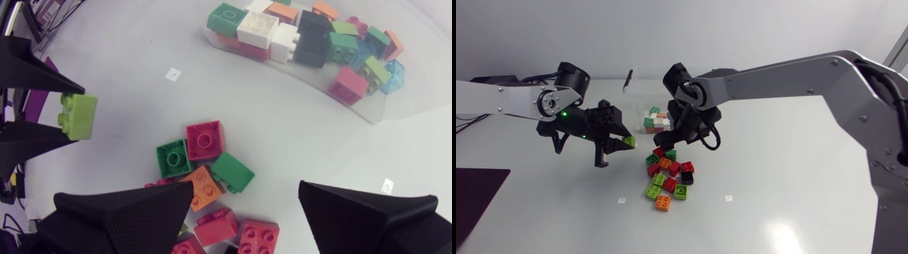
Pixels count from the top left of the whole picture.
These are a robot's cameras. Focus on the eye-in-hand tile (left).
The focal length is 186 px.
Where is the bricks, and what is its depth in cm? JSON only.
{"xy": [215, 176], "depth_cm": 14.8}
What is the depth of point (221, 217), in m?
0.138
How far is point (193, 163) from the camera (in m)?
0.168
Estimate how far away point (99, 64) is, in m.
0.225
